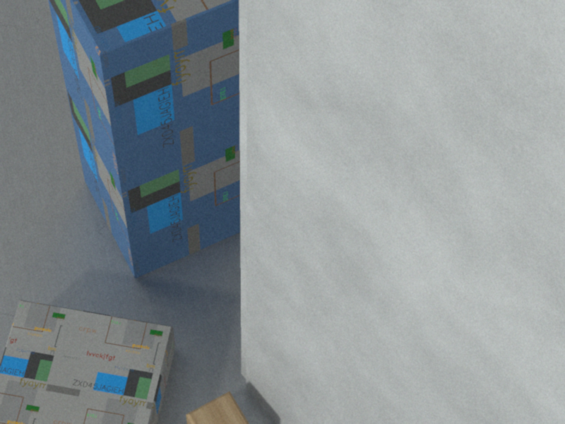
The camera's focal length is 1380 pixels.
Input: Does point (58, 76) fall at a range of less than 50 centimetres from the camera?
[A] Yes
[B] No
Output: B
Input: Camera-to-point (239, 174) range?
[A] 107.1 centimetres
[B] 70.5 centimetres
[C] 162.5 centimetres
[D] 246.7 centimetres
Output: B
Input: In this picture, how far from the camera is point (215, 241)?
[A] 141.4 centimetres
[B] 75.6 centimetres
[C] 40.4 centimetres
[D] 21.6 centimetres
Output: B
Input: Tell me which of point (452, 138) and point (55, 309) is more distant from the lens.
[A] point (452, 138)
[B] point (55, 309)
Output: B
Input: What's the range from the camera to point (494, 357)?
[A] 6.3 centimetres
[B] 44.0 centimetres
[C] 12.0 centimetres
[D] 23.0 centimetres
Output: B
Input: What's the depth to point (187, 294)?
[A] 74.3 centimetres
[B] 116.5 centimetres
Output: A
